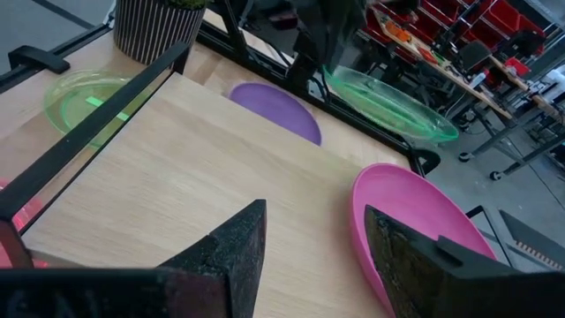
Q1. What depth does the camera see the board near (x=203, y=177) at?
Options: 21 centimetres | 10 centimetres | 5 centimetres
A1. 21 centimetres

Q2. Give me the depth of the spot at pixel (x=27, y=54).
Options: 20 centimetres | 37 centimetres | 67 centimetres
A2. 37 centimetres

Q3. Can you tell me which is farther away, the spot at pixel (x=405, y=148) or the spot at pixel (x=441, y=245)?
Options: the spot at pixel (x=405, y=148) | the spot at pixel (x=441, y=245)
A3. the spot at pixel (x=405, y=148)

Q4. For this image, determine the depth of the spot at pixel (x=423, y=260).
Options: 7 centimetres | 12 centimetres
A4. 7 centimetres

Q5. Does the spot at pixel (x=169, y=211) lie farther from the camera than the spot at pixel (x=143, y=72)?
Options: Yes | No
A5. No

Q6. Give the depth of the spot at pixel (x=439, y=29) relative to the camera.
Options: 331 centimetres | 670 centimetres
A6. 331 centimetres

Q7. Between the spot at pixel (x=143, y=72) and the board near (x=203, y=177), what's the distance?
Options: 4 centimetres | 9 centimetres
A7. 9 centimetres

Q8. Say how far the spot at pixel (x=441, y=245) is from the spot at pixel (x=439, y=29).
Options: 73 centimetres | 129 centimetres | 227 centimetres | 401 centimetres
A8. 401 centimetres

